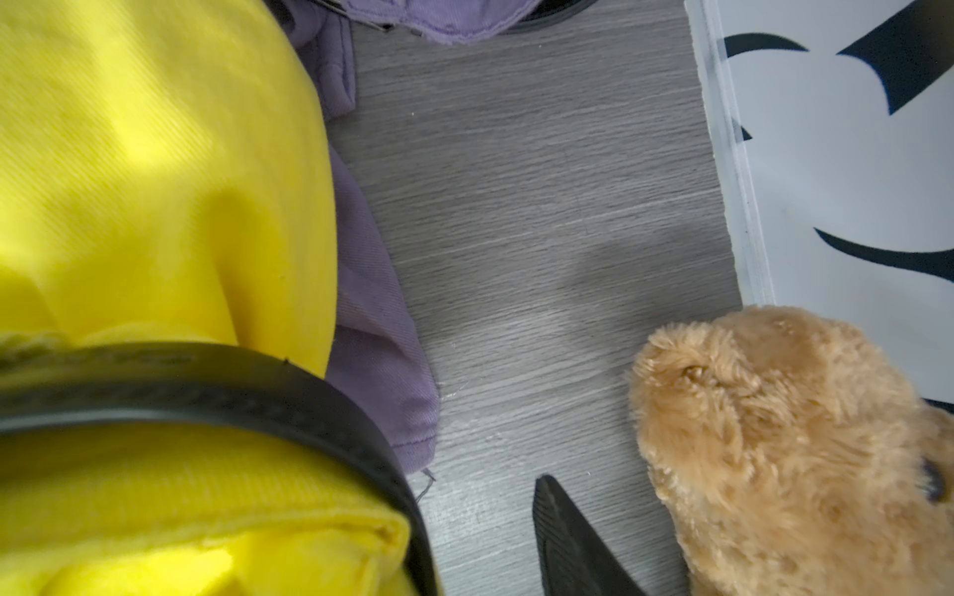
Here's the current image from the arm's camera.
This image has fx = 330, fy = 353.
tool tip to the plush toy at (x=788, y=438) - 4.5 inches
